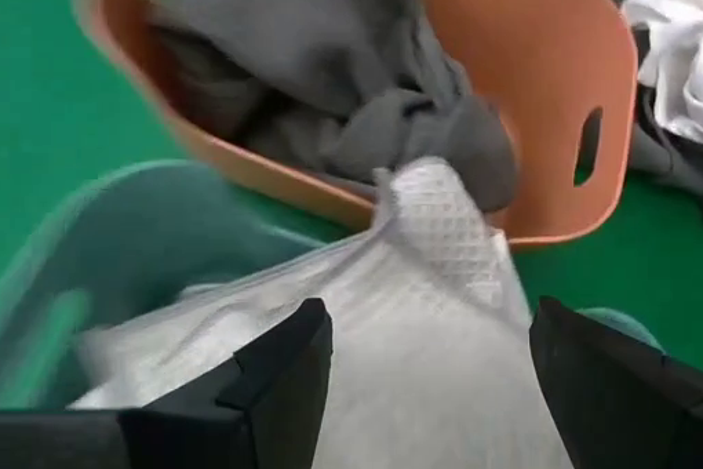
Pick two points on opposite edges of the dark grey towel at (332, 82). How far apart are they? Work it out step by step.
True size ≈ 18.3 cm
Edges: (176, 58), (492, 108)
Size in pixels = √((492 − 176)² + (108 − 58)²) = 320 px
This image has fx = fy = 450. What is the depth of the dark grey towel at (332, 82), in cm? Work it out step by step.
Distance from the camera = focal length × true size ÷ size in pixels = 450 × 18.3 ÷ 320 = 25.7 cm
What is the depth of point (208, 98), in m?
0.261
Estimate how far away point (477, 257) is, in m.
0.218
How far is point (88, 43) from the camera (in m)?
0.319
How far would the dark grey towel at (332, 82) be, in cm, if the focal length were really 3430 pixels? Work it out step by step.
Distance from the camera = focal length × true size ÷ size in pixels = 3430 × 18.3 ÷ 320 = 196.2 cm
